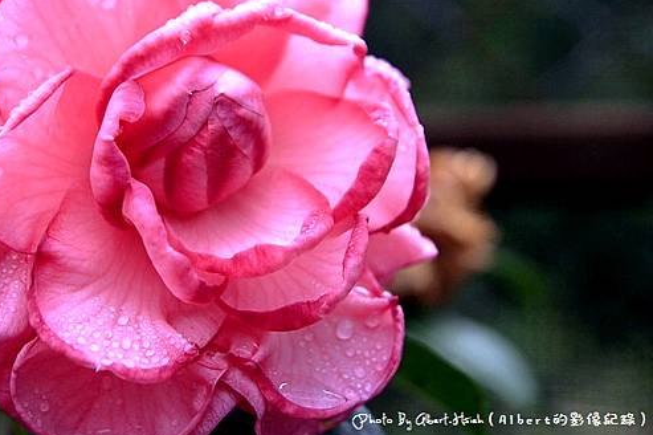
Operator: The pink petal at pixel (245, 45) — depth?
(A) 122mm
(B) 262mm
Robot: B
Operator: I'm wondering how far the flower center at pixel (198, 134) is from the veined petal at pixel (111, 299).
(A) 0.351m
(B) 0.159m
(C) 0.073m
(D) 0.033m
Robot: D
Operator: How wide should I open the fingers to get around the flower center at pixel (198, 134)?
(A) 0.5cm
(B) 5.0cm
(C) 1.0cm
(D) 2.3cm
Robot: D
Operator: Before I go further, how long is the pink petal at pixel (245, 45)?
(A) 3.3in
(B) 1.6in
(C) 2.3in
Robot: B
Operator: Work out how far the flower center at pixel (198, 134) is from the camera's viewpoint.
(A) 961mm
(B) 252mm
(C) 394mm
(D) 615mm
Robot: B
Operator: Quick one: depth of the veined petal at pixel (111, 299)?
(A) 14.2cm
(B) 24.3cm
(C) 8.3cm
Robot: B
